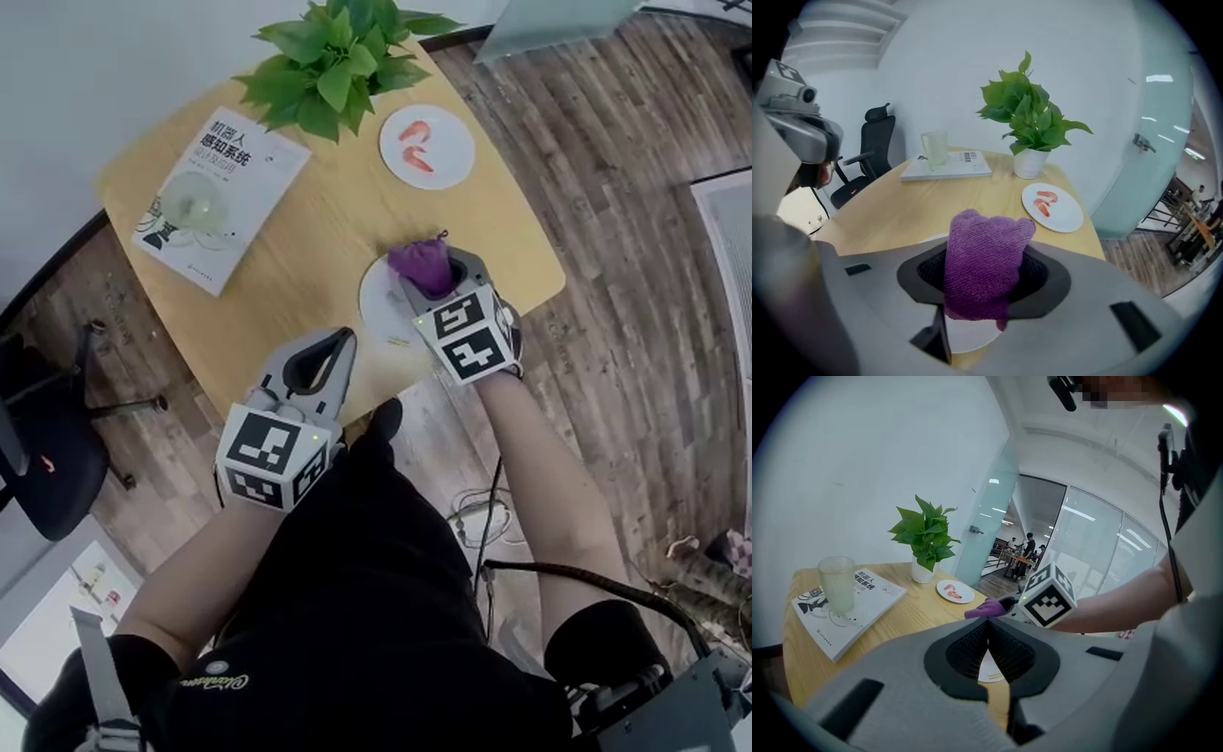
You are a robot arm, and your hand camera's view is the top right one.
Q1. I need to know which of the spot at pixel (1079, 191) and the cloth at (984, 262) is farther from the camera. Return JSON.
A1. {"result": "spot at pixel (1079, 191)"}

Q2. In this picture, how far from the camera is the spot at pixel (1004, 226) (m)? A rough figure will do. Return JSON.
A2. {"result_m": 0.08}

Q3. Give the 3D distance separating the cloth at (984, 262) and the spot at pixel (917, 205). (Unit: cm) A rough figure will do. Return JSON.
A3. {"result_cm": 20}

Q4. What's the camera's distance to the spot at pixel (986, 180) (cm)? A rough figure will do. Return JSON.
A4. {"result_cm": 31}

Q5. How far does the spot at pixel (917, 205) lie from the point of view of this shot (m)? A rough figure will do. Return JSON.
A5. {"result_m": 0.21}

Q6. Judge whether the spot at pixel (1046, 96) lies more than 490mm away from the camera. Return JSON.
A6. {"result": false}

